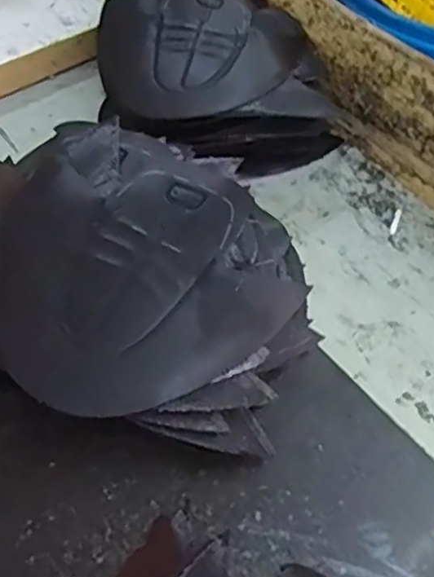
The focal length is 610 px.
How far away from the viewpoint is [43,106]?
0.613m

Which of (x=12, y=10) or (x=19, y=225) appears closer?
(x=19, y=225)

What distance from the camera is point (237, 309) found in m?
0.394

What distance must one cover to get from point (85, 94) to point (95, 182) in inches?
10.29

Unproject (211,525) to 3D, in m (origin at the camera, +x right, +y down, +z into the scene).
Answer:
(-0.004, 0.138, 0.373)

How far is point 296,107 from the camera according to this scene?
0.537m

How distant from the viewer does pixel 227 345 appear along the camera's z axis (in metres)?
0.384

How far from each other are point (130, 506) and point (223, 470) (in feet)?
0.197

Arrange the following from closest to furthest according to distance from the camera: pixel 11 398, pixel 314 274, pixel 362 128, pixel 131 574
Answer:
pixel 131 574
pixel 11 398
pixel 314 274
pixel 362 128

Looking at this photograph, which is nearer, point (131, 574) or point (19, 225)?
point (131, 574)

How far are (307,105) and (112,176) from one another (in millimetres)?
217

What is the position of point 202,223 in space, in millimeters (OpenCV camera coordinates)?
(-10, -44, 408)

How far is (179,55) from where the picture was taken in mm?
541

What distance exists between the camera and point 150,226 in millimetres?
404

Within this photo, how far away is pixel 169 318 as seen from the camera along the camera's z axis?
0.377 meters

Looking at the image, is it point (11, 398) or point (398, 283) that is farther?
point (398, 283)

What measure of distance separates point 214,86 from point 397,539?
1.239 feet

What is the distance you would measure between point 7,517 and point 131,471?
0.076m

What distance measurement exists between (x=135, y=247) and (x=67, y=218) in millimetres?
50

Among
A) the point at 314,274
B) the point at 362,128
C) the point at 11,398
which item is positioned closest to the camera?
the point at 11,398

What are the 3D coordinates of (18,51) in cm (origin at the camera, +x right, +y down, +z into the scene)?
(-20.6, -24.5, 59.8)

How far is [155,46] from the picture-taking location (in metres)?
0.551

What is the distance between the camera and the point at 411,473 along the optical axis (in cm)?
39.8
